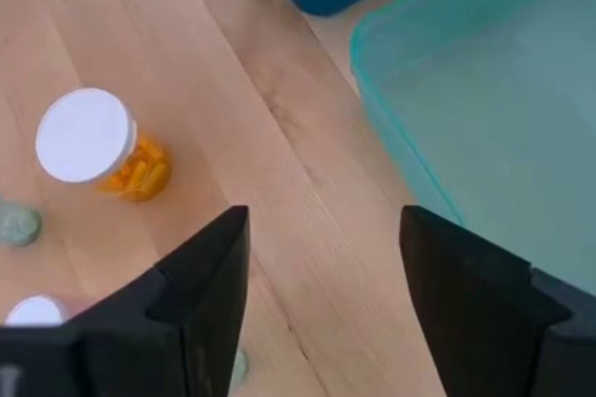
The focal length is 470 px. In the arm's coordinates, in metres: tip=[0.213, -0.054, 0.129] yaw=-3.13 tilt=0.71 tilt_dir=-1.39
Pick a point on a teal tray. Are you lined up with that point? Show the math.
Teal tray: at (546, 72)
Going straight down, the gripper lands at: (337, 271)
Gap right in the image: about 0.116 m
Gap up in the image: about 0.104 m
Image right, in the arm's axes = (cos(yaw), sin(yaw)) = (cos(-3.13), sin(-3.13)) = (-1.000, -0.012)
Image up, in the arm's axes = (-sin(yaw), cos(yaw)) = (0.012, -1.000)
Move = gap right * image right + gap up * image up = 0.116 * (-1.000, -0.012) + 0.104 * (0.012, -1.000) = (-0.115, -0.105) m
New position = tip + move = (0.213, -0.054) + (-0.115, -0.105) = (0.098, -0.159) m
Length of the move = sqrt((-0.115)^2 + (-0.105)^2) = 0.156 m
Lined up (within 0.02 m)? 0.156 >= 0.02, so no
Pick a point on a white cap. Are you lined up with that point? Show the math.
White cap: at (85, 134)
Going straight down, the gripper lands at: (337, 271)
Gap right in the image: about -0.104 m
Gap up in the image: about 0.052 m
Image right, in the arm's axes = (cos(yaw), sin(yaw)) = (cos(-3.13), sin(-3.13)) = (-1.000, -0.012)
Image up, in the arm's axes = (-sin(yaw), cos(yaw)) = (0.012, -1.000)
Move = gap right * image right + gap up * image up = -0.104 * (-1.000, -0.012) + 0.052 * (0.012, -1.000) = (0.105, -0.051) m
New position = tip + move = (0.213, -0.054) + (0.105, -0.051) = (0.318, -0.105) m
Length of the move = sqrt(0.105^2 + (-0.051)^2) = 0.117 m
Lined up (within 0.02 m)? 0.117 >= 0.02, so no
